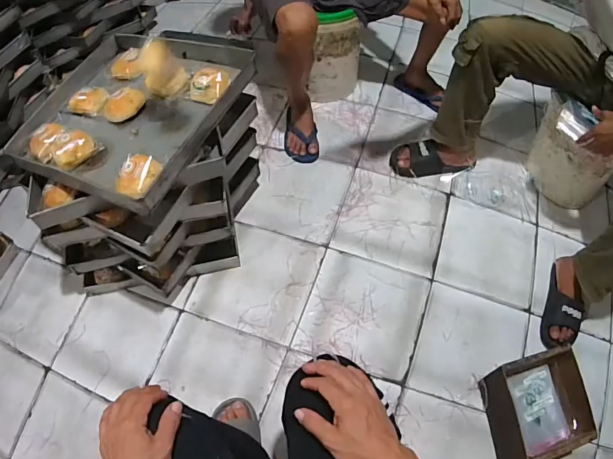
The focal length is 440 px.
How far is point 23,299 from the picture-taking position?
1.13 meters

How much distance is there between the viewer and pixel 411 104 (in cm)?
153.7

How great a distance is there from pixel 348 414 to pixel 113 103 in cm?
79.9

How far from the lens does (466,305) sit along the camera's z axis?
3.601 feet

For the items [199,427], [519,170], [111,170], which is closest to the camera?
[199,427]

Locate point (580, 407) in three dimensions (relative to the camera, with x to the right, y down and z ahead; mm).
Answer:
(658, 382, 811)

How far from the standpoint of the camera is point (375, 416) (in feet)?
1.56

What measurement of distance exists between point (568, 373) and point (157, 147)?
1.06 m

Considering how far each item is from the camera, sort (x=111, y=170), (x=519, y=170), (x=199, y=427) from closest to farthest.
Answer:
(x=199, y=427) → (x=111, y=170) → (x=519, y=170)

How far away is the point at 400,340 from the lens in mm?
1050

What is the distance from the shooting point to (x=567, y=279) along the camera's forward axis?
41.03 inches

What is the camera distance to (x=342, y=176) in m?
1.32

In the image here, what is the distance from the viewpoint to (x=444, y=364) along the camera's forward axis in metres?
1.01

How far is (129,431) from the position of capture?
430mm

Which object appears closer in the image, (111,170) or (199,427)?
(199,427)

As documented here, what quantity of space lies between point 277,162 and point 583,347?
107.6 centimetres

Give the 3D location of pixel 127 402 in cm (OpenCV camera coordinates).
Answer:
(-21.8, 21.0, 47.2)

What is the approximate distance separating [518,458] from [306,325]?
610mm

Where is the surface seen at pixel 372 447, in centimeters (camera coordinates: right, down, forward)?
(8.0, 24.1, 44.4)

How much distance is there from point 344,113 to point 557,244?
82.3 cm

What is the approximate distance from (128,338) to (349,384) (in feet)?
2.55

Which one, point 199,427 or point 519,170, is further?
point 519,170
